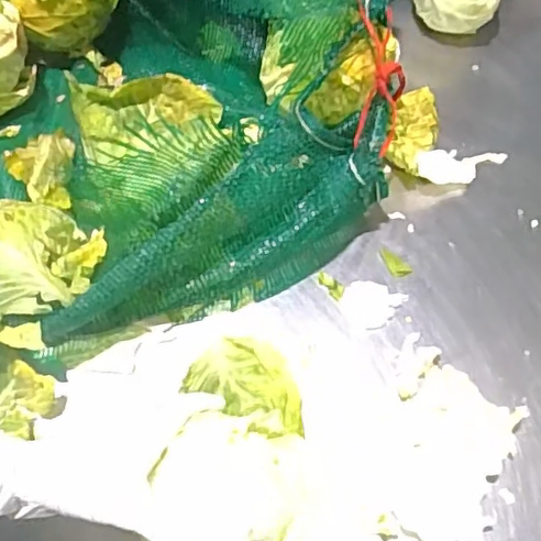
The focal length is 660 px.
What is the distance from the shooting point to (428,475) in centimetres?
57.3

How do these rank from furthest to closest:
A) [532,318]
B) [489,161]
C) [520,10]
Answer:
[520,10]
[489,161]
[532,318]

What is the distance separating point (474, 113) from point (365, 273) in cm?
24.5

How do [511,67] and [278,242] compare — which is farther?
[511,67]

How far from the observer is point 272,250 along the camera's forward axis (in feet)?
1.966

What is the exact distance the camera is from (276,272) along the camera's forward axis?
0.656 m

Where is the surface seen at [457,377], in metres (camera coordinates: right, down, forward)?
(0.170, 0.096, 0.613)

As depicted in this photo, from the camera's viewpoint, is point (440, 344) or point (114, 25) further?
point (114, 25)

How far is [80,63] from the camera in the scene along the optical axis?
29.60 inches

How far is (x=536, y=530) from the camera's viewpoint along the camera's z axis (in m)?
0.576

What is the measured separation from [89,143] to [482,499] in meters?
0.490

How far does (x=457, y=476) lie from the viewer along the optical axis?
1.874 feet

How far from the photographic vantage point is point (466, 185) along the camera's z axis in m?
0.715

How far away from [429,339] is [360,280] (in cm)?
8.6

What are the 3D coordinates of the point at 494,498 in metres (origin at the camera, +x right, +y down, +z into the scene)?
(0.189, 0.193, 0.582)

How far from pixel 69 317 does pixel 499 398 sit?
1.271 ft

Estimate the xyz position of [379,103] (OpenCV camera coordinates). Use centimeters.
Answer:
(11.2, -17.1, 67.0)

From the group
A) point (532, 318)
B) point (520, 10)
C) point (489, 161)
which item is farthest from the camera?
point (520, 10)

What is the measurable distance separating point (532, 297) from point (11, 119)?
58.4 centimetres

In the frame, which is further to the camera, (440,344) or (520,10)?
(520,10)

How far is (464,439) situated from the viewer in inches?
23.13

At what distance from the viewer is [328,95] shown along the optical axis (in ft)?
2.149

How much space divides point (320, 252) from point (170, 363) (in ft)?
0.618
